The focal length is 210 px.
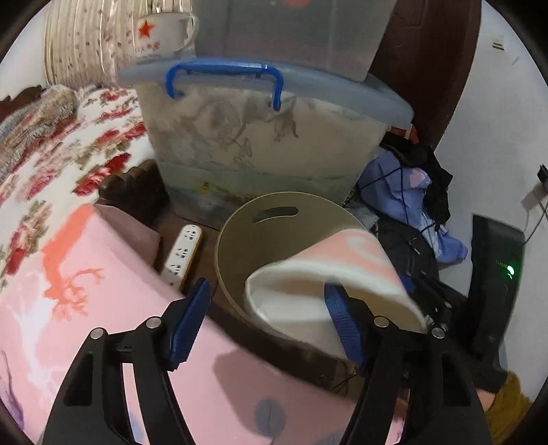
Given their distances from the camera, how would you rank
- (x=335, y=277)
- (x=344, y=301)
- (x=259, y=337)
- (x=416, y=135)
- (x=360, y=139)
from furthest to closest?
(x=416, y=135) > (x=259, y=337) > (x=360, y=139) > (x=335, y=277) > (x=344, y=301)

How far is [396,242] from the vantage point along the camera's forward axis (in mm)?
537

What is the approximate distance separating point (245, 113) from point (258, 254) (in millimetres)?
220

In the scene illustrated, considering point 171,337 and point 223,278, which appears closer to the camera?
point 171,337

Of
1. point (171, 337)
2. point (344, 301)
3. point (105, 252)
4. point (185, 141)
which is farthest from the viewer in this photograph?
point (185, 141)

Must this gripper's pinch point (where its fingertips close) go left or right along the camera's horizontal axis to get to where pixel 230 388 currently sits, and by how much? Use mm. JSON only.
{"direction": "left", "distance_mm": 31}

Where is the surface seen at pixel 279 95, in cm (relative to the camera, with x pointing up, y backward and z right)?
(13.8, -18.5, 1.1)

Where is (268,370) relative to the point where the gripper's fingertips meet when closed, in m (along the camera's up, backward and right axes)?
(-0.083, -0.017, 0.000)

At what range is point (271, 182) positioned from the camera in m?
0.328

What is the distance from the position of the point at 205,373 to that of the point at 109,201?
369 mm

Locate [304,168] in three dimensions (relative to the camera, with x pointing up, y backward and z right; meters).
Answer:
(0.089, -0.295, 0.052)

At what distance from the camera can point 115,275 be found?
0.187 meters

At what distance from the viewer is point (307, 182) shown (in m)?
0.314

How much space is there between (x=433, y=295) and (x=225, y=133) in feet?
1.043

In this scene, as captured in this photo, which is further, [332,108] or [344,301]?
[332,108]

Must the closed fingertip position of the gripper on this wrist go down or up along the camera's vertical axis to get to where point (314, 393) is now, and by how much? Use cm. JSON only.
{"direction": "down", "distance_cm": 10.4}

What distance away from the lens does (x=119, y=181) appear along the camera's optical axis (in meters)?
0.349

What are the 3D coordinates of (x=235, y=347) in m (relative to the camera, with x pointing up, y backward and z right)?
(-0.100, -0.159, -0.028)

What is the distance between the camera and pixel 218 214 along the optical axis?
1.456 feet

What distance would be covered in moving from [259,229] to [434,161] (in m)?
0.745

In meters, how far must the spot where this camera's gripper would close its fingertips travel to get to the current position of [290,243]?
0.241

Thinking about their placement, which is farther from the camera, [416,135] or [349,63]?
[416,135]

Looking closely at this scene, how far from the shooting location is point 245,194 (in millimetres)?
366

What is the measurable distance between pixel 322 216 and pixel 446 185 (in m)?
0.678

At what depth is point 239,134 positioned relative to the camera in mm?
272

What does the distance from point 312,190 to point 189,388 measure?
30.8 centimetres

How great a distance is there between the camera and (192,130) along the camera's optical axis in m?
0.286
